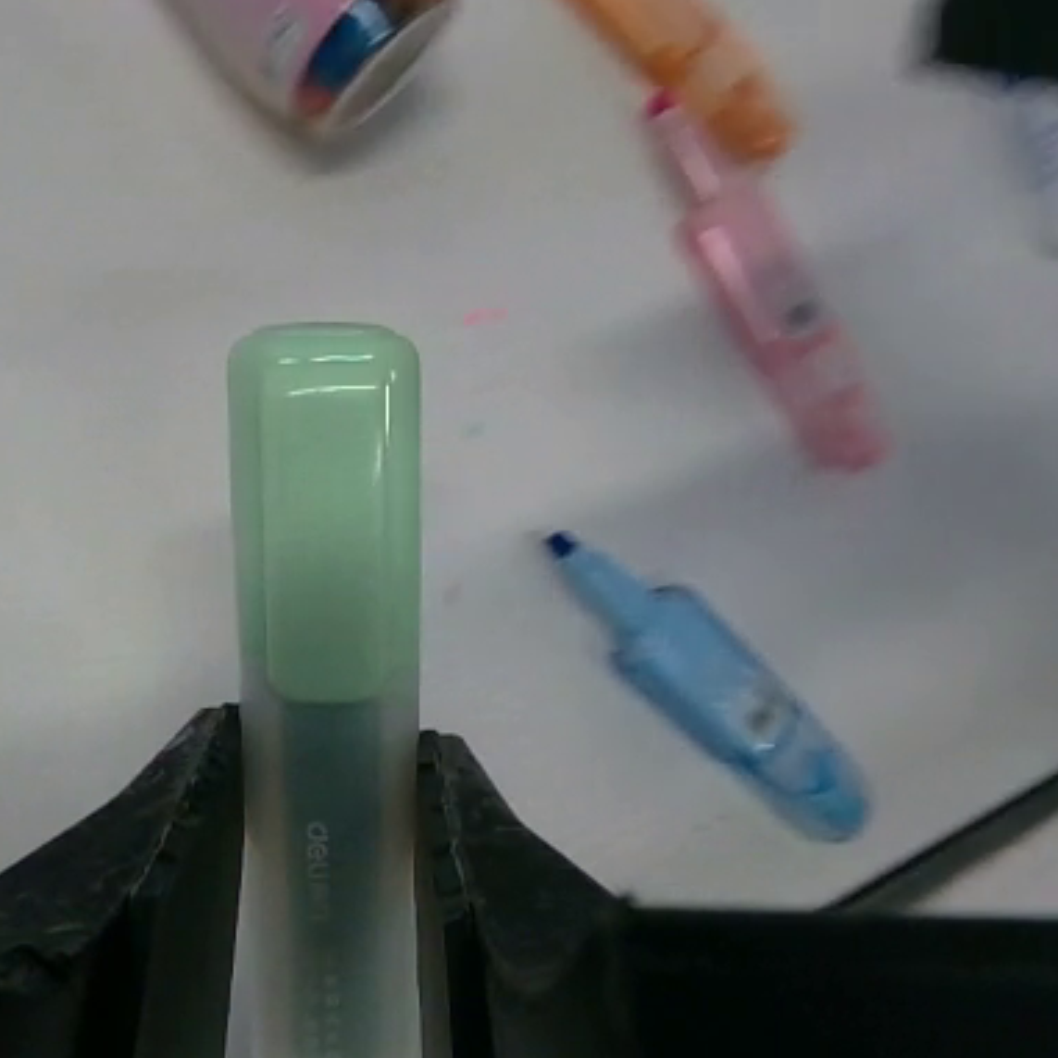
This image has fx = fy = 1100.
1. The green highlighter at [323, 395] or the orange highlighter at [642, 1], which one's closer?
green highlighter
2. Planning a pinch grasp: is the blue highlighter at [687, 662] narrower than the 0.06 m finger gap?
Yes.
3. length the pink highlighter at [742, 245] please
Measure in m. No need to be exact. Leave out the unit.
0.11
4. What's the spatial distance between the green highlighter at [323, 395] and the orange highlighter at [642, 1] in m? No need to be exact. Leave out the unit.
0.22
